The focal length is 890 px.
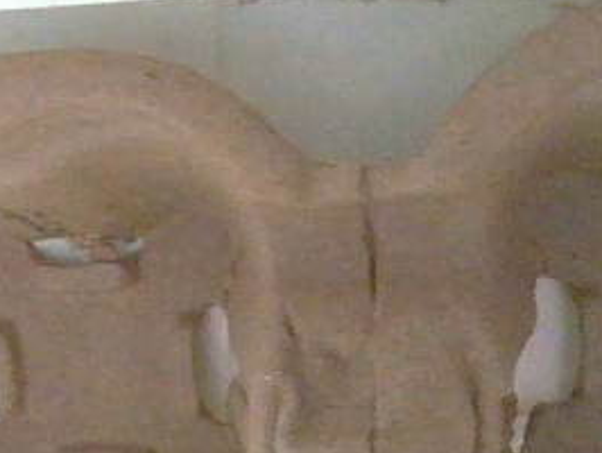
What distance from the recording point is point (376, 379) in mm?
91

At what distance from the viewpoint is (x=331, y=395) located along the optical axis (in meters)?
0.091

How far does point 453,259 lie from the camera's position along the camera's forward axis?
0.294ft

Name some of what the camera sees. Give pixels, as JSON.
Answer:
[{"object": "pulp carrier", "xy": [293, 383]}]

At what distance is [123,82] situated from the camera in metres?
0.093

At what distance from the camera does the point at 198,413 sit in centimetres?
12.5

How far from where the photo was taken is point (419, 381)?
0.091m

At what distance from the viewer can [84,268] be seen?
12.2 centimetres

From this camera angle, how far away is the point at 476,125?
90 millimetres
